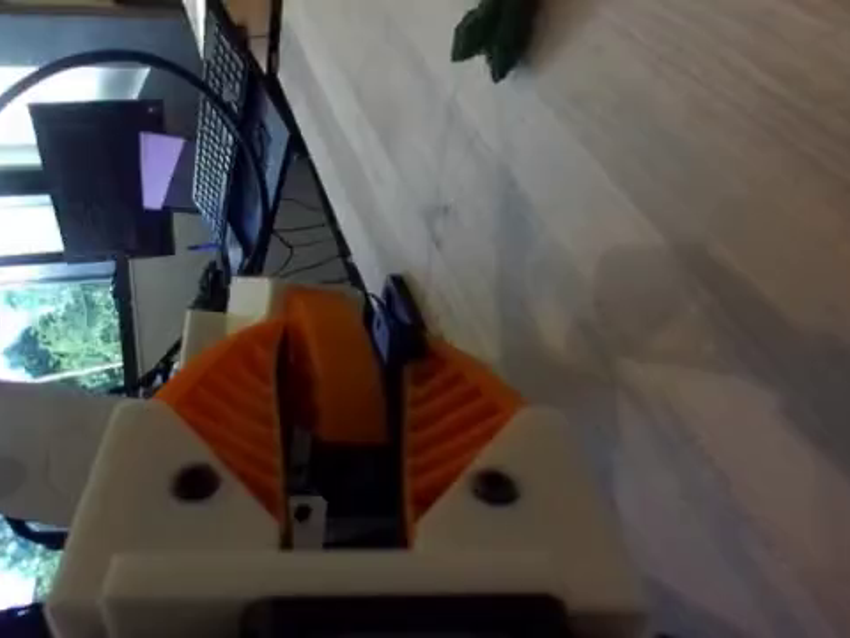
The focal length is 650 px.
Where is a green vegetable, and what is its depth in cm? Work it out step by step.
Position in the image: (496, 32)
Endpoints: (456, 27), (534, 44)
Apparent span = √((534 − 456)² + (44 − 27)²) = 80 px
Actual span ≈ 4.1 cm
Depth = focal length × actual span / apparent span = 650 × 4.1 / 80 = 33.3 cm
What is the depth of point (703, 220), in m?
0.230
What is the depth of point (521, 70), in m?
0.326
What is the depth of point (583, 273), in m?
0.296
